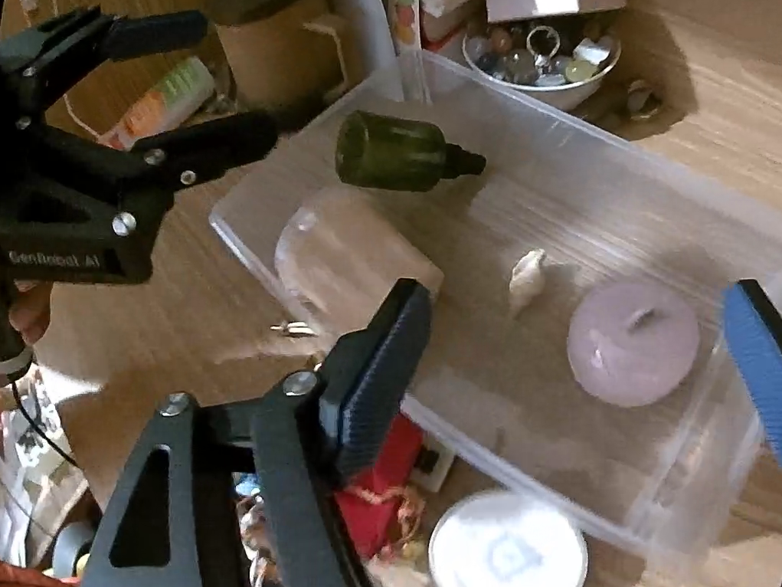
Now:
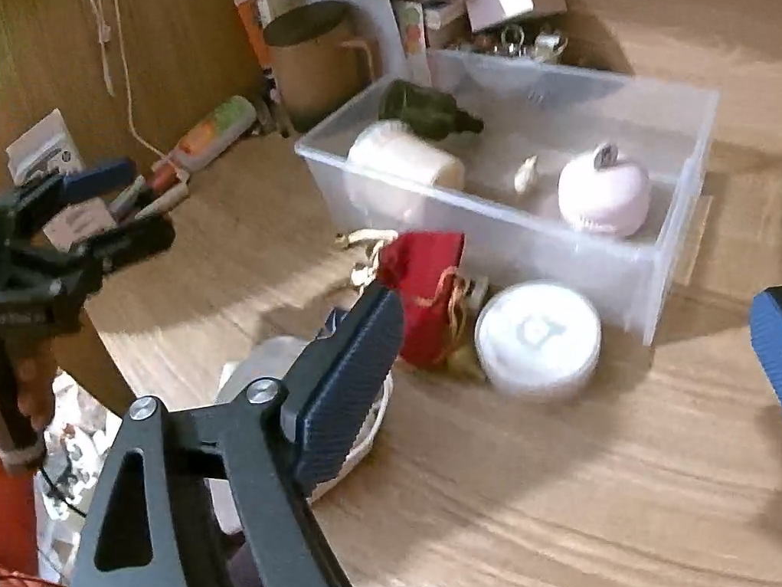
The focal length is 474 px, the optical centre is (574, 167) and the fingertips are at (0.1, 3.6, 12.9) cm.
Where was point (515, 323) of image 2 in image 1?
[484, 542]
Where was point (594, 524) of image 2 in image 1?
out of view
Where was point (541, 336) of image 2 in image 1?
[514, 566]
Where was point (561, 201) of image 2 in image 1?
[569, 354]
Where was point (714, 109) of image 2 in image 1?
out of view
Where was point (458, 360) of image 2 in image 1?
[410, 550]
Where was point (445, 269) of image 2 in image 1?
[392, 487]
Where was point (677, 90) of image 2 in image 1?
[757, 214]
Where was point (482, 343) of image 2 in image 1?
[437, 562]
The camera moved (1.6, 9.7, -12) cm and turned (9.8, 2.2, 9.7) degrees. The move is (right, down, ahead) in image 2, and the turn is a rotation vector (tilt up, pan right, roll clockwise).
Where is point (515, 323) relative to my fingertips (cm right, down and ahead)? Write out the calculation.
Match in image 1: (484, 542)
Lens distortion: too large to triangulate
Depth ~ 23.5 cm
Right of the camera ~ -3.1 cm
Down from the camera ~ 8.0 cm
Offset = (right, down, depth) - fingertips = (-3.1, 8.0, 23.5) - (0.1, 3.6, 12.9) = (-3.2, 4.4, 10.6) cm
If I closed now, would that point be between the fingertips? no
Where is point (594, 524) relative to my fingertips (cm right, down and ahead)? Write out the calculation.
Match in image 1: out of view, so can't triangulate
Depth ~ 17.2 cm
Right of the camera ~ 0.9 cm
Down from the camera ~ 16.4 cm
Offset = (right, down, depth) - fingertips = (0.9, 16.4, 17.2) - (0.1, 3.6, 12.9) = (0.8, 12.8, 4.3) cm
If I closed now, would that point be between the fingertips? no
